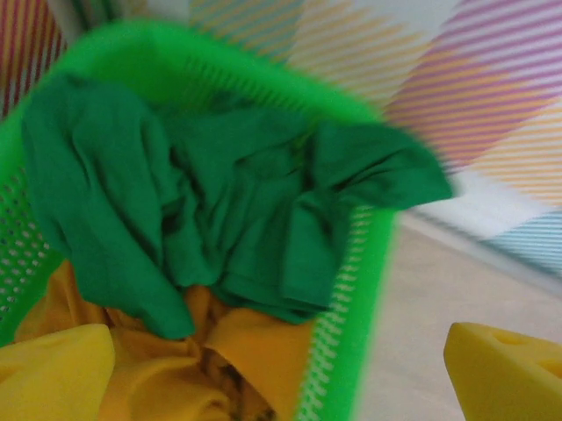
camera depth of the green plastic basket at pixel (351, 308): 22 cm
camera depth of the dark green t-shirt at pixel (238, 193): 26 cm
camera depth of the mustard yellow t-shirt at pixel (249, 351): 22 cm
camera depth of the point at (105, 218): 18 cm
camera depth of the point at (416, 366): 30 cm
